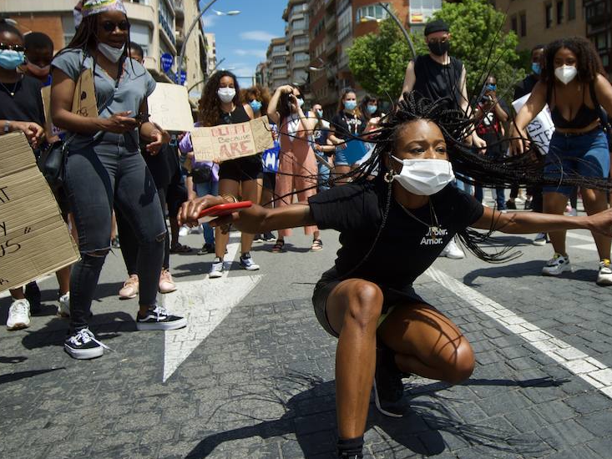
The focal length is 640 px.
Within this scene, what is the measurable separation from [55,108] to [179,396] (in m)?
1.81

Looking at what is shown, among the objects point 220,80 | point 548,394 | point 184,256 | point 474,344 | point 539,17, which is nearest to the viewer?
point 548,394

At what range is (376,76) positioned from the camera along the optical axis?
48013mm

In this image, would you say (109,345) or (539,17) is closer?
(109,345)

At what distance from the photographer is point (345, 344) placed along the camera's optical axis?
2.32m

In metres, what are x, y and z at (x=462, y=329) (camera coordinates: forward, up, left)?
(4.03, -0.63, -1.00)

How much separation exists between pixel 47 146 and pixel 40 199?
2.95 feet

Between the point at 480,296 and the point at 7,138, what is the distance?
3322 millimetres

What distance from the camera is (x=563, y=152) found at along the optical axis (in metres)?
5.25

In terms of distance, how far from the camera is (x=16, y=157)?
348cm

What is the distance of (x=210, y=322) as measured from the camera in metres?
4.72

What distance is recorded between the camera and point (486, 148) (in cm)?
327

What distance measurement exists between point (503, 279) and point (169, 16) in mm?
54145

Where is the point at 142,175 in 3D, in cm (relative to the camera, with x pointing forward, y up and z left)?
(426, 36, 103)

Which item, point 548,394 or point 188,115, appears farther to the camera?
point 188,115

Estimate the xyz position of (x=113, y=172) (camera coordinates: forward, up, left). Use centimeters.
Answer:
(412, 36, 117)

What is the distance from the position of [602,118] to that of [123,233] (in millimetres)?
3954

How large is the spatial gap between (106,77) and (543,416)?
10.3 ft

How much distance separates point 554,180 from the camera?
2.94m

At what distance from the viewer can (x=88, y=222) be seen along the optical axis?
3959 mm

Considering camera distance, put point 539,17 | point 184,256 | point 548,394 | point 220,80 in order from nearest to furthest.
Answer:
point 548,394 < point 220,80 < point 184,256 < point 539,17

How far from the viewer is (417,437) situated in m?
2.71

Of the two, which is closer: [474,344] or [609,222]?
[609,222]
